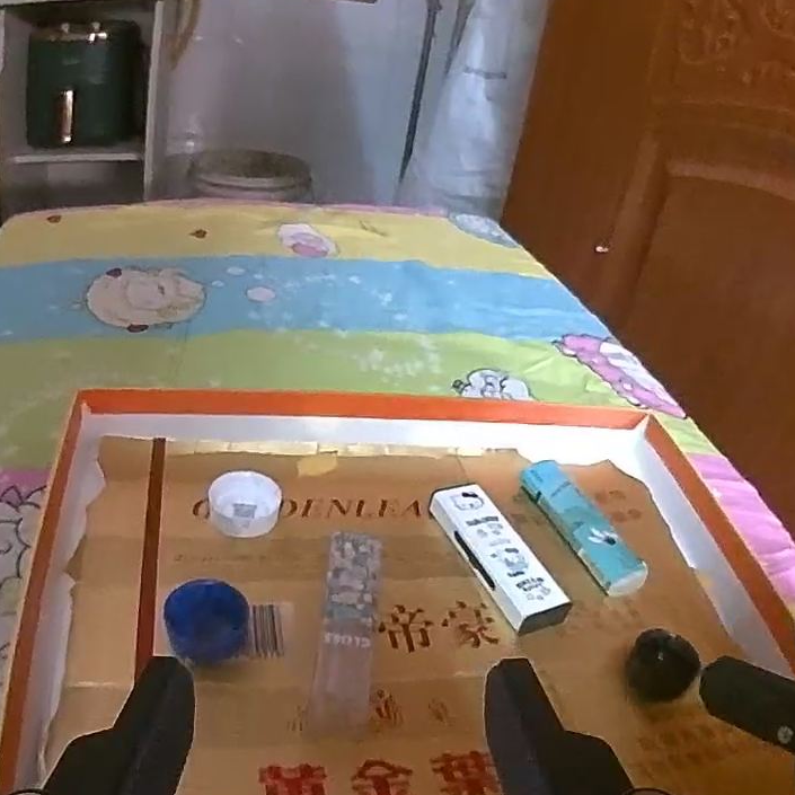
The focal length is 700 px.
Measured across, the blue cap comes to 3 cm.
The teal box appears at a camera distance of 33 cm.
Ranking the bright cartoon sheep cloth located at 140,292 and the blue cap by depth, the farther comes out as the bright cartoon sheep cloth.
